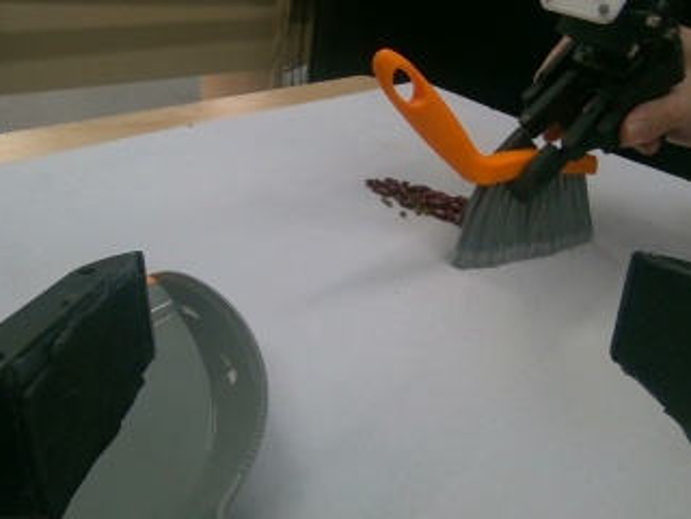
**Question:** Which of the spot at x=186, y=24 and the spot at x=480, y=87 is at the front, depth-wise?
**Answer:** The spot at x=480, y=87

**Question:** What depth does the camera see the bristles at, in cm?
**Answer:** Approximately 34.6 centimetres

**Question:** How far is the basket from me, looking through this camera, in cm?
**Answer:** Not in frame

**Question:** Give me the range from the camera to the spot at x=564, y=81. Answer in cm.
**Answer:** Approximately 32.9 centimetres

